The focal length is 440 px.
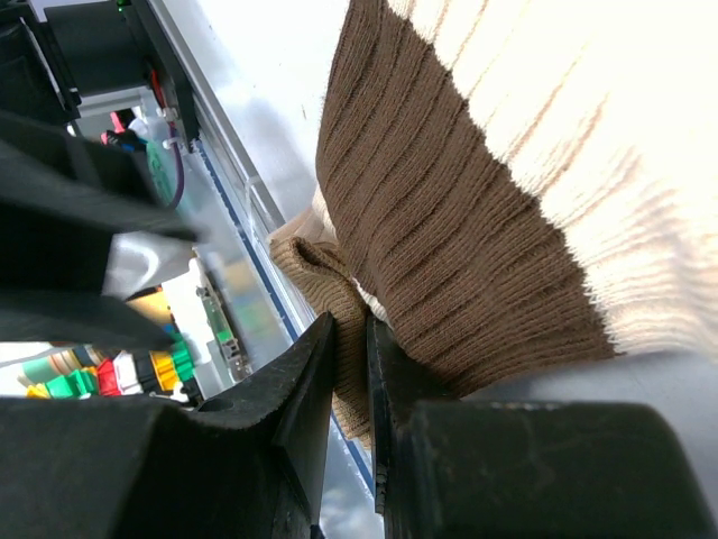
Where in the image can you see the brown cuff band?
(449, 225)

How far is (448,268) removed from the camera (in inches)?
3.51

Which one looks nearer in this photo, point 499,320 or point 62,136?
point 499,320

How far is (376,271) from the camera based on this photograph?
0.364 ft

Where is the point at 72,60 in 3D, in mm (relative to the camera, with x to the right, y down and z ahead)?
(-214, -150, 315)

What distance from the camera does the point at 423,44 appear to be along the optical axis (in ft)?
0.253

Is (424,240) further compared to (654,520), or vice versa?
(424,240)

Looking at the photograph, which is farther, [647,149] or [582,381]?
[582,381]

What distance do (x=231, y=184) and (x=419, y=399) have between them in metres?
0.256

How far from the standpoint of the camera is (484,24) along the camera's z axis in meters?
0.067

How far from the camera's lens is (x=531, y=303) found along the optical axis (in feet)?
0.248

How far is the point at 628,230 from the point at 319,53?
98 mm

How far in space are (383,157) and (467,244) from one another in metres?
0.029

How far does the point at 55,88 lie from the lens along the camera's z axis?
321 mm

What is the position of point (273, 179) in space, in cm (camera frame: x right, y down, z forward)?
(-4.5, -4.2, 20.9)

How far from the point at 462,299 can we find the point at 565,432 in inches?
2.21

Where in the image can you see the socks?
[349,337]

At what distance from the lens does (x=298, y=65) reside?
0.454ft

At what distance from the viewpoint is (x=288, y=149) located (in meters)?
0.175
